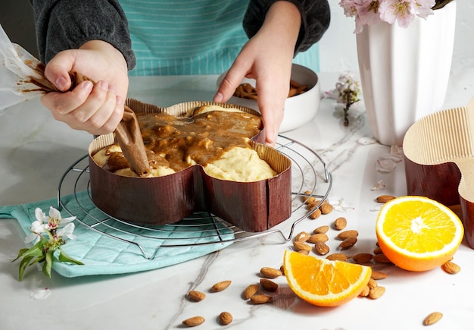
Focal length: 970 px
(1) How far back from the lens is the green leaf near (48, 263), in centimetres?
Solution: The green leaf near (48, 263) sits about 101.0 cm away.
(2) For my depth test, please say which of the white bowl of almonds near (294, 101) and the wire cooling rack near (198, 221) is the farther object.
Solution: My answer is the white bowl of almonds.
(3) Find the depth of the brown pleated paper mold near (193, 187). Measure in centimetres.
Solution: Around 106.9 cm.
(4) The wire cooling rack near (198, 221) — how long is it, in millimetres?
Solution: It's 311 mm long.
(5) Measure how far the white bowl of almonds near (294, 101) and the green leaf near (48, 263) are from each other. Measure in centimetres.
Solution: Around 42.1 cm.
